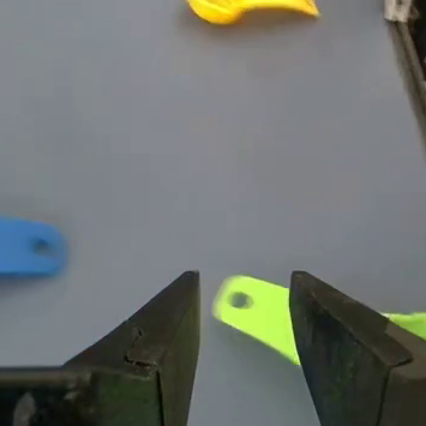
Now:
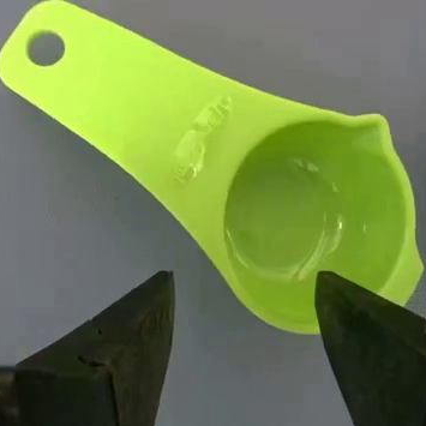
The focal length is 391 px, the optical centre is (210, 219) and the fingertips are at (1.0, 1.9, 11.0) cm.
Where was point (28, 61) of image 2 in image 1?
[230, 307]
